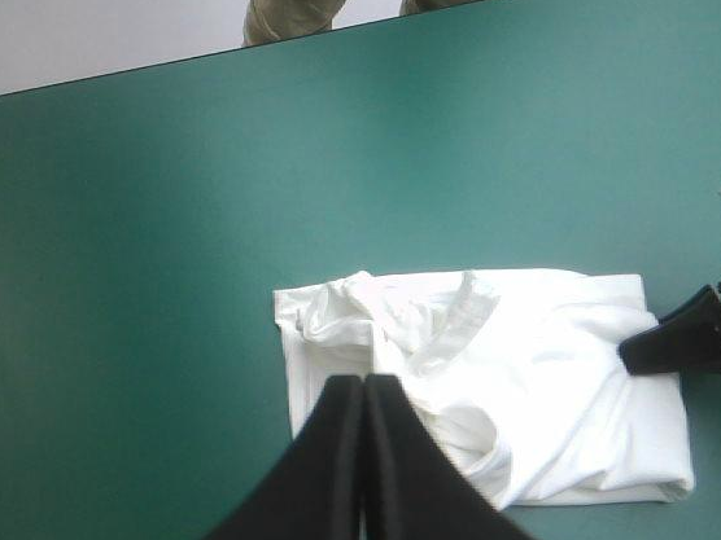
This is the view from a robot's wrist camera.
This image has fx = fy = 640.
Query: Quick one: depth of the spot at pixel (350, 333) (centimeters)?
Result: about 46.4 cm
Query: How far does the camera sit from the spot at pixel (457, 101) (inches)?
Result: about 22.3 in
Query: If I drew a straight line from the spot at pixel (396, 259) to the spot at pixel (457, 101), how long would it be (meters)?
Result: about 0.167 m
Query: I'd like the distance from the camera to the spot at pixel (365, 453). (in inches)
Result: about 3.9 in
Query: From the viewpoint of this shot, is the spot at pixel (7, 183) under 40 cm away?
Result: no
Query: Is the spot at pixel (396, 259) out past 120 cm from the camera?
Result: no
